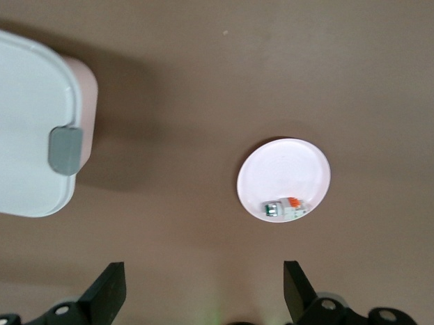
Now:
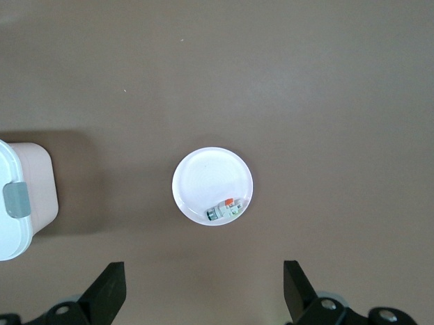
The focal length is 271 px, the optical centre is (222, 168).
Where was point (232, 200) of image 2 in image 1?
[297, 202]
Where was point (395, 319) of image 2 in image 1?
on the gripper
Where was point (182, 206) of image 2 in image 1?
[241, 191]
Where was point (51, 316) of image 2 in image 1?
on the gripper
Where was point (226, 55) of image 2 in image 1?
[366, 35]
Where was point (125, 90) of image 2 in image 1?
[225, 32]
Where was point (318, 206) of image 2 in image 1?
[371, 228]
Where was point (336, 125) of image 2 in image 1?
[432, 157]
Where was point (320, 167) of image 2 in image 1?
[394, 193]
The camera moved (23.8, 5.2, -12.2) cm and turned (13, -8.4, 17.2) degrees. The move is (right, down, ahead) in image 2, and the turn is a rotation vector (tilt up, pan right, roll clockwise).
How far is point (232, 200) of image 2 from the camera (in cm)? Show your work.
In image 1: (297, 202)
Lens distortion: small
With the camera's turn undone = (297, 202) rotated by (-13, 8.4, -17.2) degrees = (364, 237)
Shift in x = 364 - 232 = 132 px
Pixels from centre = 364 - 222 = 142 px
Depth = (focal length * move right - pixels from centre * move ahead) / shift = (271 * 23.8 - 142 * (-12.2)) / 132 = (6449.8 - (-1732.4)) / 132 = 8182.2 / 132 = 62.0 cm
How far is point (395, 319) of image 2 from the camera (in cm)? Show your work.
In image 1: it moves with the camera, so can't triangulate
Depth by eye ~ 9.2 cm
